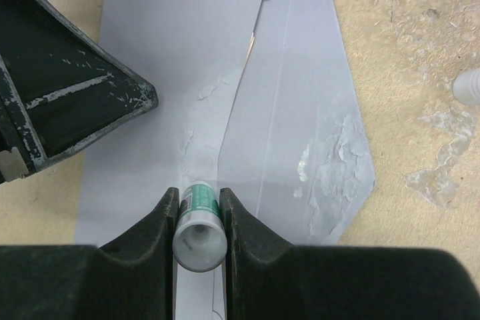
Query: Estimate the white tube at pixel 199,241's real width, not how big it looks in the image. Measure in mm.
Result: Probably around 17 millimeters.
Query: Work out how far the white tube at pixel 199,241 is from the camera's viewpoint. Measure in mm.
Result: I'd say 108 millimeters.
